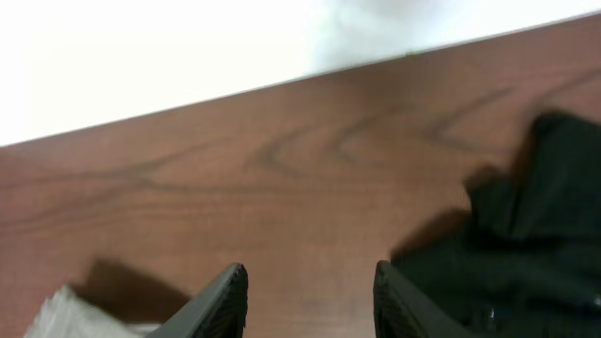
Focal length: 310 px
To line up with the black fabric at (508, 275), the gripper must shift right.
The along-axis distance from the fingertips to the black fabric works out to 0.126 m.
